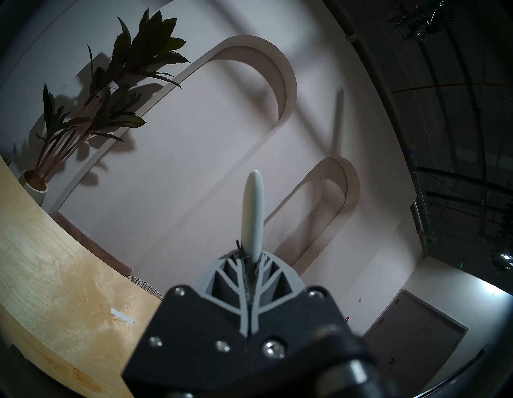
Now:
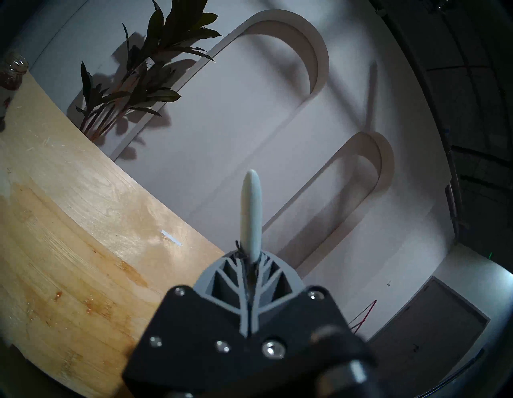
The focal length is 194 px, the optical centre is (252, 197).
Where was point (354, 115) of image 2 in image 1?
[321, 141]
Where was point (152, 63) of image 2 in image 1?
[116, 87]
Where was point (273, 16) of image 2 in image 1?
[243, 41]
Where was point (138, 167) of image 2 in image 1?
[99, 195]
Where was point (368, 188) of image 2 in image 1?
[336, 210]
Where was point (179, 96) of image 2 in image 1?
[143, 122]
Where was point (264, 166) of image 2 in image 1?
[233, 192]
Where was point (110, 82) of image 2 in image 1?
[73, 105]
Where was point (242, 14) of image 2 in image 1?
[212, 38]
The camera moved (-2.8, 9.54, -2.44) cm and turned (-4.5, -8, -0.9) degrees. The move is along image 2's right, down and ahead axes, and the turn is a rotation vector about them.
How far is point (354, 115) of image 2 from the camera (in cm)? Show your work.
Same point in image 1: (321, 141)
Lens distortion: too large to triangulate
Estimated depth: about 166.8 cm
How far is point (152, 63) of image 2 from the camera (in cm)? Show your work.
Same point in image 1: (116, 87)
Lens distortion: too large to triangulate
Estimated depth: about 111.4 cm
